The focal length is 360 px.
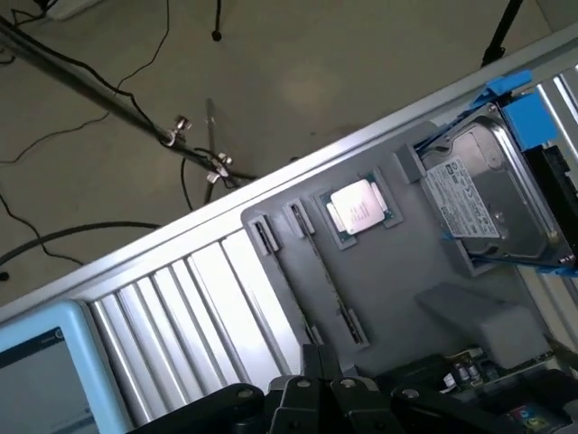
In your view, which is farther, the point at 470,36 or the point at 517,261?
the point at 470,36

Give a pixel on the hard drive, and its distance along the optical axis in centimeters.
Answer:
(470, 194), 24.8 centimeters

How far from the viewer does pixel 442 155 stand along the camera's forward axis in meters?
0.263

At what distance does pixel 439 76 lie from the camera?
120.1 cm

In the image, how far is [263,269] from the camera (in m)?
0.343

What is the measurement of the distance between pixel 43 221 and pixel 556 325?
1445mm

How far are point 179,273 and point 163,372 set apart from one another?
99mm

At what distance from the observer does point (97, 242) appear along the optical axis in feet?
4.029

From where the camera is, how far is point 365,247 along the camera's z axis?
334 mm

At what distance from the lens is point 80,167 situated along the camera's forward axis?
1.247 m

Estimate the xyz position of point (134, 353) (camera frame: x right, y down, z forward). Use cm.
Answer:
(-15.3, 13.1, 35.1)

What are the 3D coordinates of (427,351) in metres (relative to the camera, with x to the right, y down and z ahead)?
(0.129, 0.120, 0.326)

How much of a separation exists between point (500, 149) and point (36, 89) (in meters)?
1.563

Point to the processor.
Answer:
(358, 207)

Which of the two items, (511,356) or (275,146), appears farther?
(275,146)

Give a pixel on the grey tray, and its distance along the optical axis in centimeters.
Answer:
(397, 270), 33.2 centimeters

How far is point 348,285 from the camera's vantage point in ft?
1.094

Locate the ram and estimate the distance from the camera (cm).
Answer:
[327,276], 33.1 cm

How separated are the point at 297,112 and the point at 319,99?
88 mm

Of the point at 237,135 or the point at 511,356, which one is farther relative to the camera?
the point at 237,135

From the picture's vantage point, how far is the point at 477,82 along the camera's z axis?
1.136 feet
